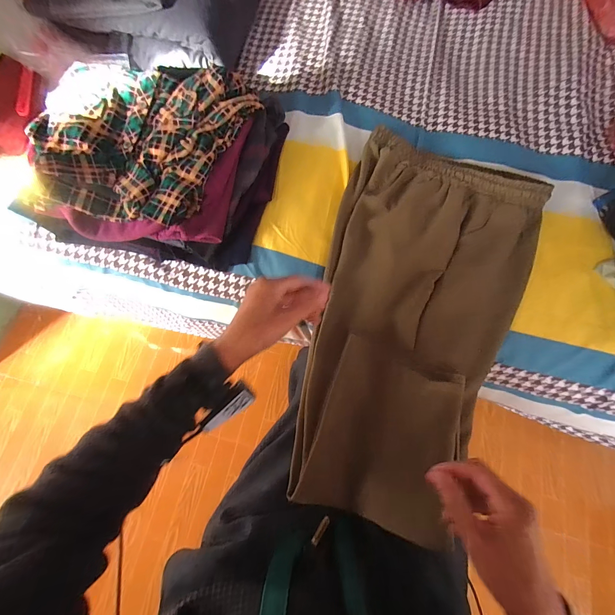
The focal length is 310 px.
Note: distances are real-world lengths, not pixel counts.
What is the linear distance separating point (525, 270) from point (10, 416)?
144.5 cm

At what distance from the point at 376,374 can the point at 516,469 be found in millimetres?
746

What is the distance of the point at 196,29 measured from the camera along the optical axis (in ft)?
1.964

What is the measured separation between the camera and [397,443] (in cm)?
43.6

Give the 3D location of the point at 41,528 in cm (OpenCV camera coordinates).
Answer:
(-21.8, 18.1, 25.3)

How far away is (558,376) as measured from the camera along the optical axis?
516 mm

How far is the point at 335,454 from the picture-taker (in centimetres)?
43.2

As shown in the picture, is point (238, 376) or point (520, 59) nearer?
point (520, 59)

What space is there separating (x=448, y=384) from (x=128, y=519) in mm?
960

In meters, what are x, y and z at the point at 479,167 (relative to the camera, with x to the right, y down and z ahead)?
(0.324, -0.263, 0.582)

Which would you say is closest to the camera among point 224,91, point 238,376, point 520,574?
point 520,574

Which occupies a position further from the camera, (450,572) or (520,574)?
(450,572)

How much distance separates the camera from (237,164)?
20.77 inches

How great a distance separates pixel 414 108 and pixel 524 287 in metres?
0.428

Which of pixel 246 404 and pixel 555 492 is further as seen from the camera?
pixel 555 492

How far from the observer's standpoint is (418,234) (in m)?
0.539

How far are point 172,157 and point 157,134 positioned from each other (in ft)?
0.166

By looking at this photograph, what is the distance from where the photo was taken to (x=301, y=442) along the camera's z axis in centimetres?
43.3

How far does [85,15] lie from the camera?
601 mm

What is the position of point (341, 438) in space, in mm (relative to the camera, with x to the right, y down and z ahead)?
(49, 186, 439)

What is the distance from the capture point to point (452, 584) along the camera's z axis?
0.380 meters

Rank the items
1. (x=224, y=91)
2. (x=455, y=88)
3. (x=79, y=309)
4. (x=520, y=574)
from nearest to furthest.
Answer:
1. (x=520, y=574)
2. (x=224, y=91)
3. (x=455, y=88)
4. (x=79, y=309)

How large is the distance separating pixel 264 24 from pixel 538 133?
652 mm
